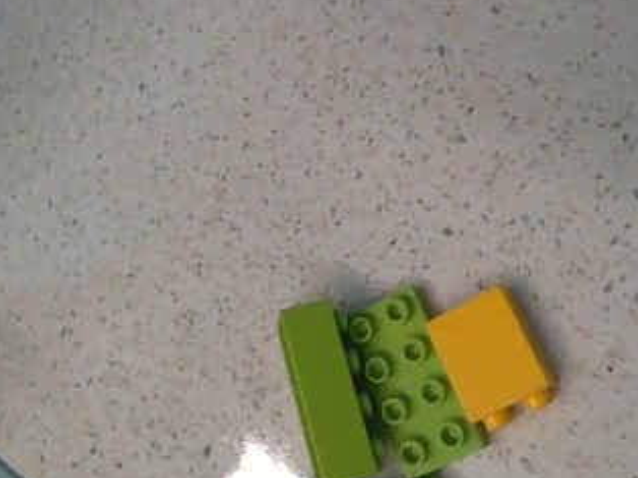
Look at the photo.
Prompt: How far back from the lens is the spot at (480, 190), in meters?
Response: 0.301

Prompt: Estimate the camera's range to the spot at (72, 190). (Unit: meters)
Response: 0.403

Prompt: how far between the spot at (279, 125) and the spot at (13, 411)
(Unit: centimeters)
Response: 19.3

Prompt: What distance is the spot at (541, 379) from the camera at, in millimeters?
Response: 266

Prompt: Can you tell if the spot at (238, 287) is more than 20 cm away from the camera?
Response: Yes.

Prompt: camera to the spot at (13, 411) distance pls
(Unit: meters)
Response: 0.398

